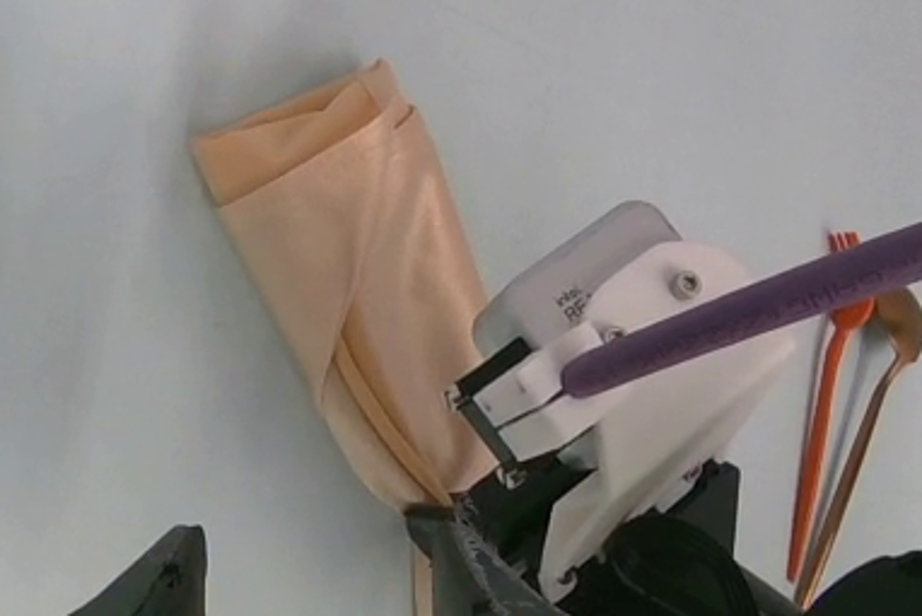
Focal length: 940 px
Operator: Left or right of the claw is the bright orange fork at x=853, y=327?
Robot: right
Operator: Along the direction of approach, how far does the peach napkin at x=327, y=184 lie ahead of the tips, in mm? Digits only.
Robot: 167
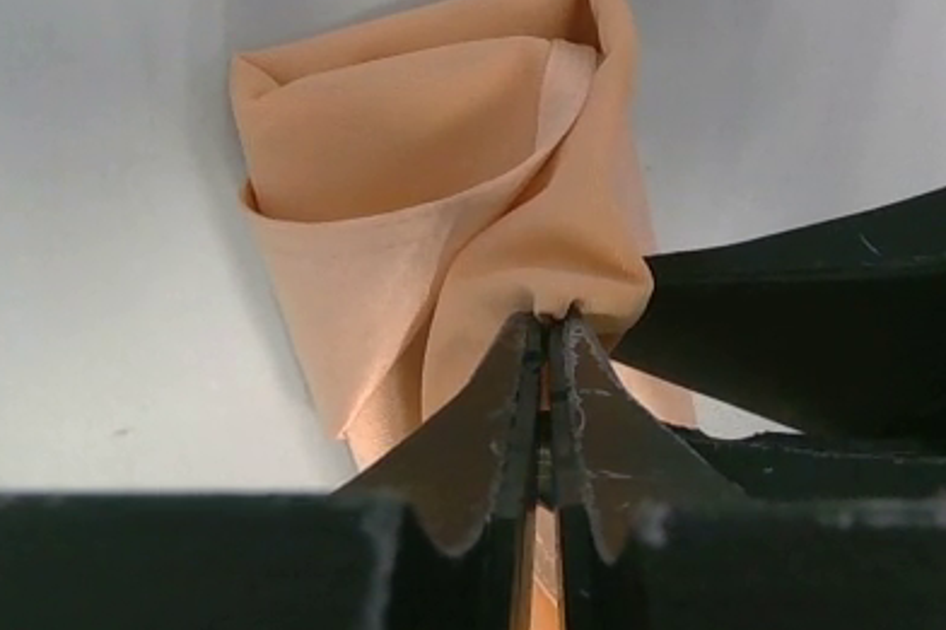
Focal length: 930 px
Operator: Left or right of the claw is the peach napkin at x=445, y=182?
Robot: left
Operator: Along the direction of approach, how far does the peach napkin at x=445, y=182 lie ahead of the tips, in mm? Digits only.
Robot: 25
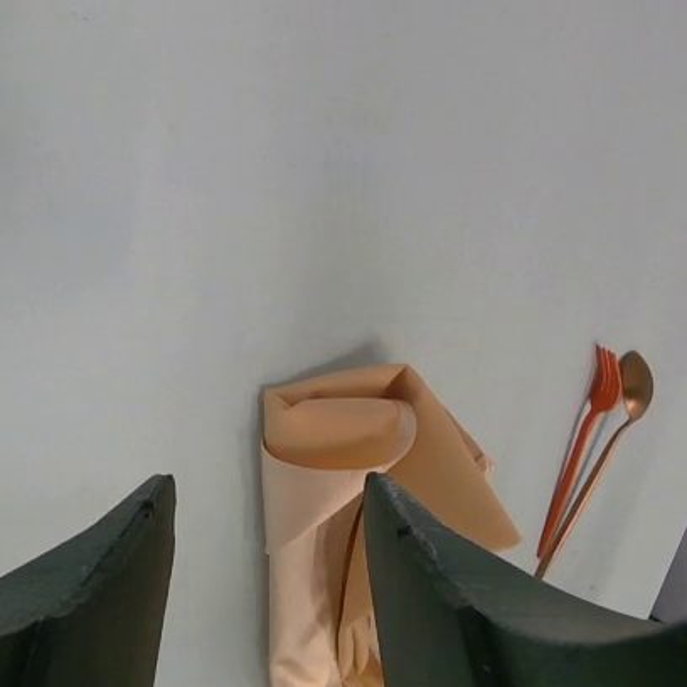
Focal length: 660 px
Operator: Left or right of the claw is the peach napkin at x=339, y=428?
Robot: right
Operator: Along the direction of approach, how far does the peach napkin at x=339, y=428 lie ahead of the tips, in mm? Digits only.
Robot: 86
